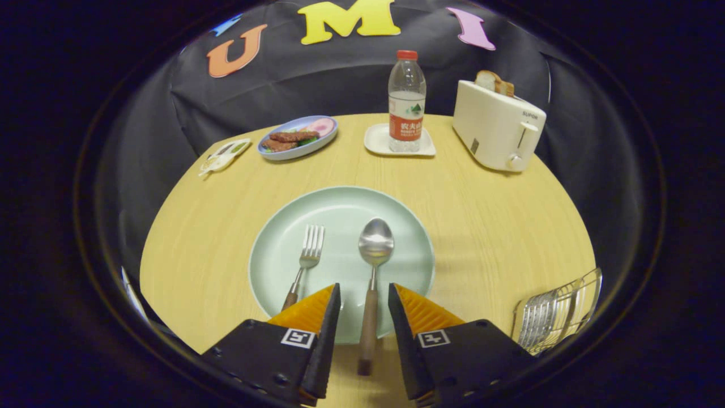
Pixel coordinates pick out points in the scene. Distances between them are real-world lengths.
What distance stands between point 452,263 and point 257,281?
0.23m

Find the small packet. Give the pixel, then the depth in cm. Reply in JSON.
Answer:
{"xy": [223, 154], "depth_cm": 39.9}

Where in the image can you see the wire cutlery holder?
(558, 312)

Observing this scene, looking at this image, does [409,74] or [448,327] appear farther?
[409,74]

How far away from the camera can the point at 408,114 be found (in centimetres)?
26.2

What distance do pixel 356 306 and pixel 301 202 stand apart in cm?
17.0

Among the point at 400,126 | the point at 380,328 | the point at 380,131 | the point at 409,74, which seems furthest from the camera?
the point at 380,131

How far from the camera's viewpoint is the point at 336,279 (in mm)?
189

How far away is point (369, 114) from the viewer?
1.639 feet

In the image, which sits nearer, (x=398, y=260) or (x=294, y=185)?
(x=398, y=260)

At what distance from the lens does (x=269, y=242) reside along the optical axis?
0.21m

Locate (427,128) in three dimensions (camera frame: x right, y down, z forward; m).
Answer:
(0.155, -0.235, 0.411)

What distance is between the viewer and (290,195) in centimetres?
28.9

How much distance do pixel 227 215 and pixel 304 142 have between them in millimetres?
251

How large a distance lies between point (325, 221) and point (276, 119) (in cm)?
63.1

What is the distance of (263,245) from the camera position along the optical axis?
0.673 ft

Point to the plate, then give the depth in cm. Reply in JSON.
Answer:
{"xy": [408, 226], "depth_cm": 21.7}

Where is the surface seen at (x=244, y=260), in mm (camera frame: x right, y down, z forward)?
(-177, 87, 207)

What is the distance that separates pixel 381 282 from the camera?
0.18 m

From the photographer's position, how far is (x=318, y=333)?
0.238 ft
